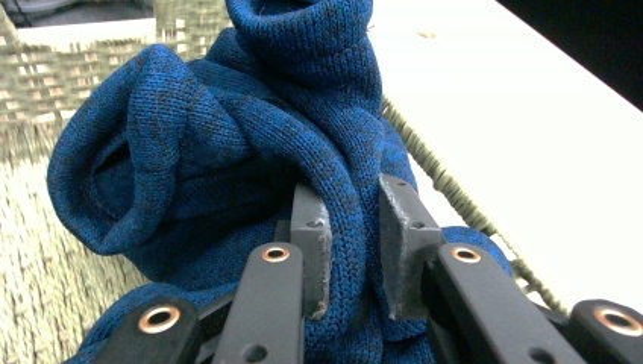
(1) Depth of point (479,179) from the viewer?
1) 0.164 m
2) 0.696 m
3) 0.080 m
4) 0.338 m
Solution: 4
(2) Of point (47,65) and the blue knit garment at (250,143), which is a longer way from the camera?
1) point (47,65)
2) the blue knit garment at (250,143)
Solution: 1
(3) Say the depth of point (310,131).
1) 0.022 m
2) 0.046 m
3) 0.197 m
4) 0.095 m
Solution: 4
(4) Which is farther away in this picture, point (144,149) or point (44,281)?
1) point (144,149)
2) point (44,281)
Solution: 2
